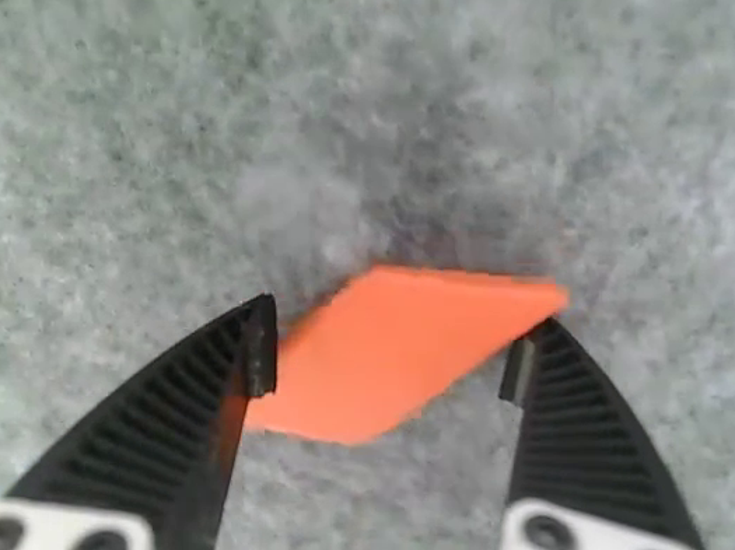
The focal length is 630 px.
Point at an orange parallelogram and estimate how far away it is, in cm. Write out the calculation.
Pixel: (423, 336)
Endpoints: (350, 281), (433, 397)
Size in pixels = √((433 − 350)² + (397 − 281)²) = 143 px
Real size ≈ 2.9 cm
Distance = focal length × real size ÷ size in pixels = 630 × 2.9 ÷ 143 = 12.8 cm
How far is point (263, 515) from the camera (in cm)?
14.3
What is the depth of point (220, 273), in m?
0.130
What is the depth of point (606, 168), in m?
0.110
